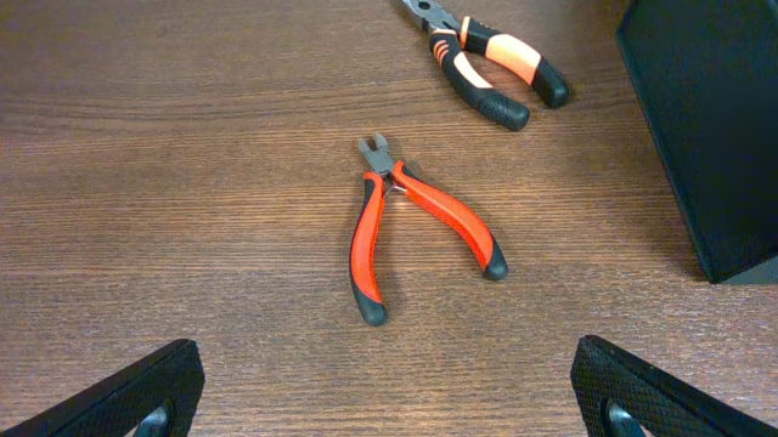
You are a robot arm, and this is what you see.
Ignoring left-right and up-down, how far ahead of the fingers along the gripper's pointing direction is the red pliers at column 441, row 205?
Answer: ~114mm
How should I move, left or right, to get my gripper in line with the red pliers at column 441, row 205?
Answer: Right
